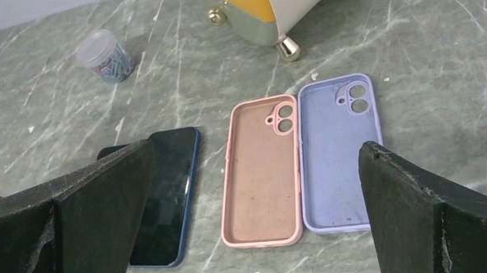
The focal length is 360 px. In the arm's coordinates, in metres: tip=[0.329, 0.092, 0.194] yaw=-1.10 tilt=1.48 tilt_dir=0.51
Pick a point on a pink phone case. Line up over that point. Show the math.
Pink phone case: pixel (262, 203)
Where the gripper would land: (347, 245)
Error right in the image: about -0.074 m
Error up in the image: about 0.042 m
Image right, in the arm's axes = (cos(yaw), sin(yaw)) = (cos(-1.10), sin(-1.10)) = (0.454, -0.891)
Image up, in the arm's axes = (-sin(yaw), cos(yaw)) = (0.891, 0.454)
Move = error right * image right + error up * image up = -0.074 * (0.454, -0.891) + 0.042 * (0.891, 0.454) = (0.004, 0.085) m
Goal = tip + move = (0.329, 0.092) + (0.004, 0.085) = (0.333, 0.177) m
Distance to move = sqrt(0.004^2 + 0.085^2) = 0.085 m
Lined up already (within 0.02 m)? 0.085 >= 0.02, so no
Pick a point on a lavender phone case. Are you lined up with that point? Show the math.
Lavender phone case: pixel (336, 126)
Where the gripper would land: (347, 245)
Error right in the image: about 0.004 m
Error up in the image: about 0.109 m
Image right, in the arm's axes = (cos(yaw), sin(yaw)) = (cos(-1.10), sin(-1.10)) = (0.454, -0.891)
Image up, in the arm's axes = (-sin(yaw), cos(yaw)) = (0.891, 0.454)
Move = error right * image right + error up * image up = 0.004 * (0.454, -0.891) + 0.109 * (0.891, 0.454) = (0.099, 0.046) m
Goal = tip + move = (0.329, 0.092) + (0.099, 0.046) = (0.428, 0.138) m
Distance to move = sqrt(0.099^2 + 0.046^2) = 0.109 m
Lined up (within 0.02 m)? 0.109 >= 0.02, so no
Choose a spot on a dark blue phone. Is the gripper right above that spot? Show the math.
Dark blue phone: pixel (160, 239)
Where the gripper would land: (347, 245)
Error right in the image: about -0.179 m
Error up in the image: about 0.017 m
Image right, in the arm's axes = (cos(yaw), sin(yaw)) = (cos(-1.10), sin(-1.10)) = (0.454, -0.891)
Image up, in the arm's axes = (-sin(yaw), cos(yaw)) = (0.891, 0.454)
Move = error right * image right + error up * image up = -0.179 * (0.454, -0.891) + 0.017 * (0.891, 0.454) = (-0.066, 0.167) m
Goal = tip + move = (0.329, 0.092) + (-0.066, 0.167) = (0.263, 0.259) m
Distance to move = sqrt((-0.066)^2 + 0.167^2) = 0.180 m
Lined up (within 0.02 m)? 0.180 >= 0.02, so no
